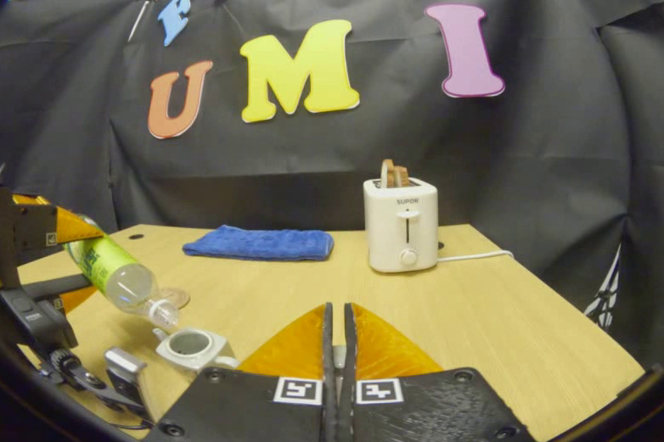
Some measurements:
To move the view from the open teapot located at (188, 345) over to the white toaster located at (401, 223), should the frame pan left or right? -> right
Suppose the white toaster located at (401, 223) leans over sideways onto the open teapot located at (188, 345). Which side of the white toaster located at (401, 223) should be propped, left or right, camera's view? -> left
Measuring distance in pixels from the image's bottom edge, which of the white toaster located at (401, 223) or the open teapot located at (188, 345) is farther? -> the white toaster
